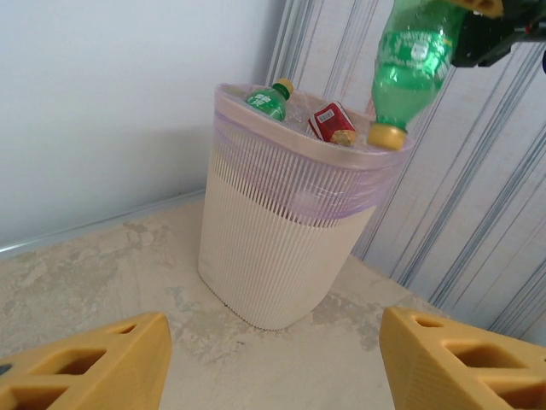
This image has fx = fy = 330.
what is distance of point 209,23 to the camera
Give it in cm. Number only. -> 67.8
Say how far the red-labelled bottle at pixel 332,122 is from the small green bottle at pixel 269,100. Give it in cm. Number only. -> 10.8
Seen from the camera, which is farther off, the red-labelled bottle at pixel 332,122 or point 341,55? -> point 341,55
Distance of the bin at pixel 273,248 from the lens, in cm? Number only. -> 41.4
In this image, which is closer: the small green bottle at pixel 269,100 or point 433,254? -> small green bottle at pixel 269,100
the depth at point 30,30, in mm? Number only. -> 463
